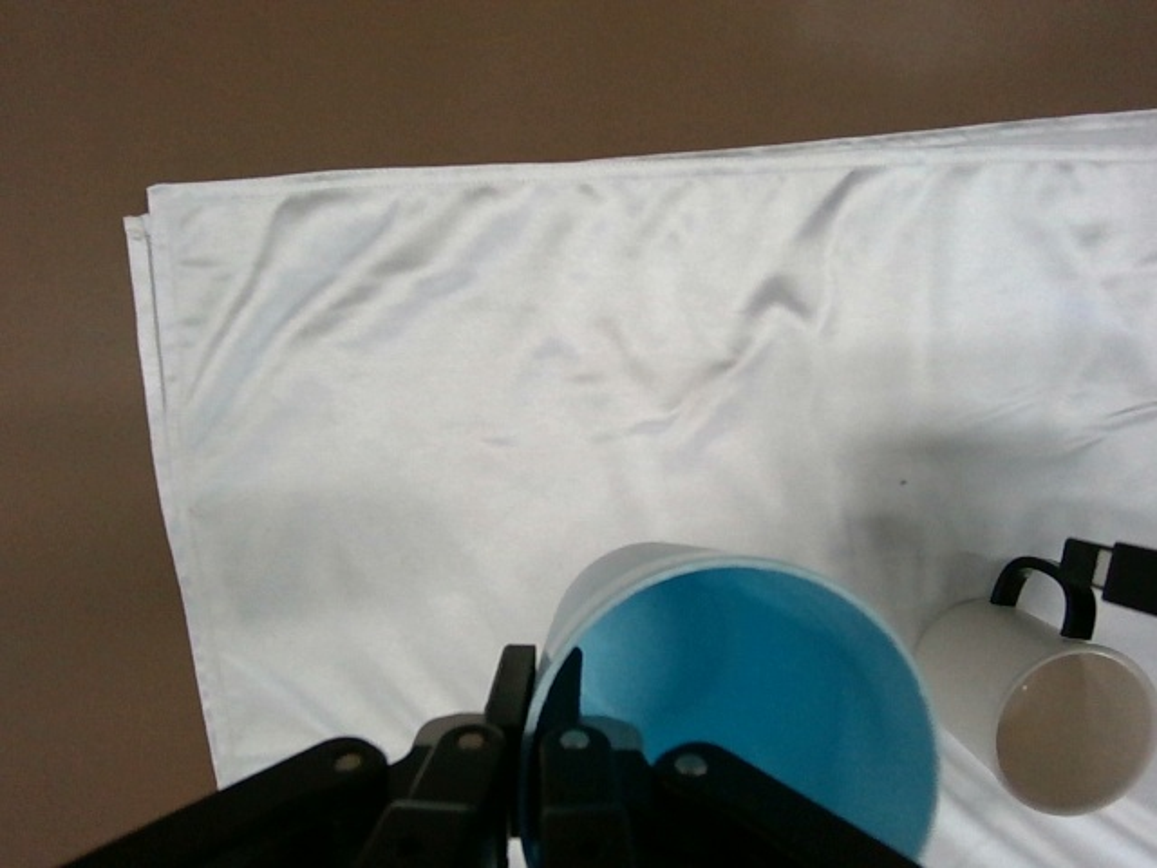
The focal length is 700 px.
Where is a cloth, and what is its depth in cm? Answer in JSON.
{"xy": [857, 360], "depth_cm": 41.9}
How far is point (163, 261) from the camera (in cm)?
38.6
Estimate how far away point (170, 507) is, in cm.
40.4
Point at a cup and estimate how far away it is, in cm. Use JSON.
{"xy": [1045, 706], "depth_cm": 41.0}
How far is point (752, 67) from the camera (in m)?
0.396
